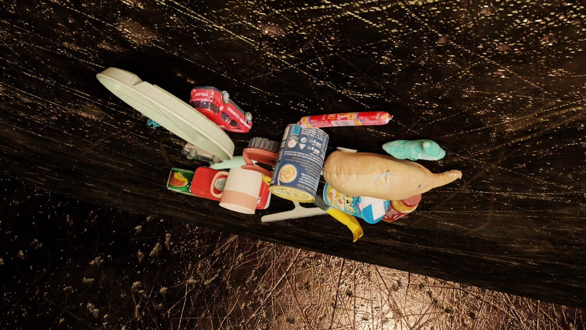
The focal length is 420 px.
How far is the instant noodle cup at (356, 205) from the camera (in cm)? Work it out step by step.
Opposite edges: (323, 196), (385, 213)
True span ≈ 13.1 cm
Span in the image = √((385 − 323)² + (213 − 196)²) = 64 px
Depth = focal length × true span ÷ span in the image = 420 × 13.1 ÷ 64 = 86.0 cm
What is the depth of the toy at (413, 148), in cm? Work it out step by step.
Opposite edges: (384, 150), (442, 149)
True span ≈ 8.7 cm
Span in the image = √((442 − 384)² + (150 − 149)²) = 58 px
Depth = focal length × true span ÷ span in the image = 420 × 8.7 ÷ 58 = 63.0 cm
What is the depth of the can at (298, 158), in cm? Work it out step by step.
Opposite edges: (308, 128), (290, 200)
True span ≈ 12.0 cm
Span in the image = √((308 − 290)² + (200 − 128)²) = 74 px
Depth = focal length × true span ÷ span in the image = 420 × 12.0 ÷ 74 = 68.1 cm
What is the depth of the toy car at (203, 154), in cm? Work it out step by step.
Opposite edges: (183, 145), (220, 162)
True span ≈ 8.7 cm
Span in the image = √((220 − 183)² + (162 − 145)²) = 41 px
Depth = focal length × true span ÷ span in the image = 420 × 8.7 ÷ 41 = 89.1 cm
